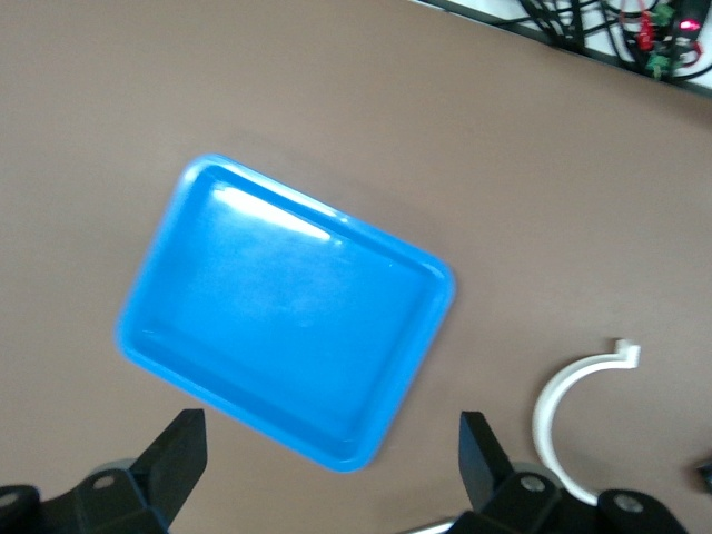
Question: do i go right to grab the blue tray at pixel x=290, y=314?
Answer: no

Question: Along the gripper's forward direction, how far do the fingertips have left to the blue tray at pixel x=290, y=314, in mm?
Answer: 347 mm

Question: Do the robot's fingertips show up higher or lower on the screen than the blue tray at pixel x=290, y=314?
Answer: lower

